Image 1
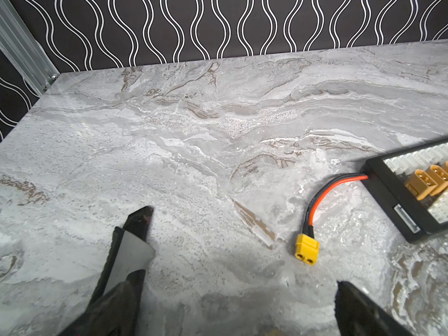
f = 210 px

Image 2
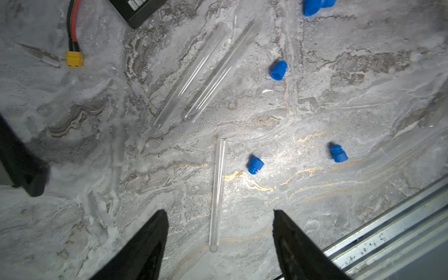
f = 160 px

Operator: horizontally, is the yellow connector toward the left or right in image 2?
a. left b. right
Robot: a
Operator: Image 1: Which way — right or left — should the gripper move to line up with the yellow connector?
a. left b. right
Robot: b
